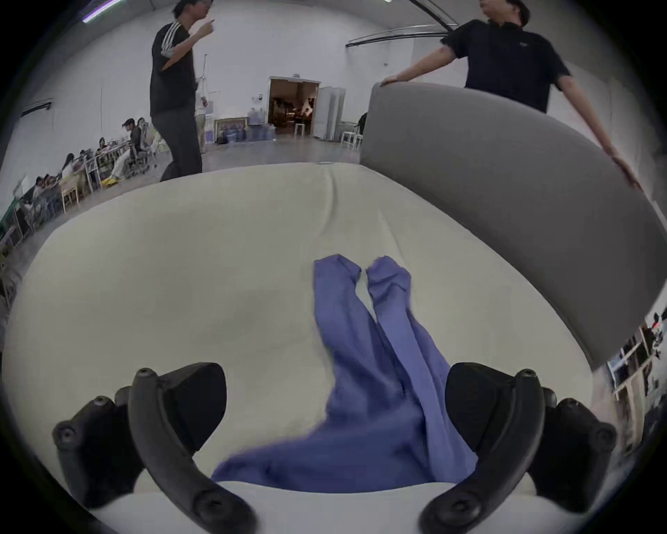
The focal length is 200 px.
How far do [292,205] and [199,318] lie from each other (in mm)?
384

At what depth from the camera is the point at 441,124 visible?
549 millimetres

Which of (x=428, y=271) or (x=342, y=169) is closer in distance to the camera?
(x=428, y=271)

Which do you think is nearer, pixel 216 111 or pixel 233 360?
pixel 233 360

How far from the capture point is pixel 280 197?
21.93 inches

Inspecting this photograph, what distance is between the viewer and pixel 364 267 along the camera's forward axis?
368mm

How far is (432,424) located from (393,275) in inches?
9.63

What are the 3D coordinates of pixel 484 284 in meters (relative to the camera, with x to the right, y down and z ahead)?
(0.361, 0.040, 0.385)

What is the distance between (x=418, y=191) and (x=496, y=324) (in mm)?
640

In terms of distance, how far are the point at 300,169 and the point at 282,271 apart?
0.657 meters

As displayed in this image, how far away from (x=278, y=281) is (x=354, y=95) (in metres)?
7.939

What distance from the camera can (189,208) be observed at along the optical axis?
1.521ft

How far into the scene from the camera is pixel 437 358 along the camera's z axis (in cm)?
23.1

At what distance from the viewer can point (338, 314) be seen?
259mm

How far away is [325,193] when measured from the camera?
2.017 feet

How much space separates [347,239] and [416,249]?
0.550ft

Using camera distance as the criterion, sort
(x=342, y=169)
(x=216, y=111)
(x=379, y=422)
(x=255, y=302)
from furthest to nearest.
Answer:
1. (x=216, y=111)
2. (x=342, y=169)
3. (x=255, y=302)
4. (x=379, y=422)

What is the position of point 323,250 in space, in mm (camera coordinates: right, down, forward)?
(-21, -34, 392)

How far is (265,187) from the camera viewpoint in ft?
1.991

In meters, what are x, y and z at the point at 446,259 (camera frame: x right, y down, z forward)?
(0.274, -0.020, 0.433)

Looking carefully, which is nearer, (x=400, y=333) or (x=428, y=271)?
(x=400, y=333)

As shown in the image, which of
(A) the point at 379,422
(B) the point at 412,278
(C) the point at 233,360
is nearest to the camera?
(A) the point at 379,422

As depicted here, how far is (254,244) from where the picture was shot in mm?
378
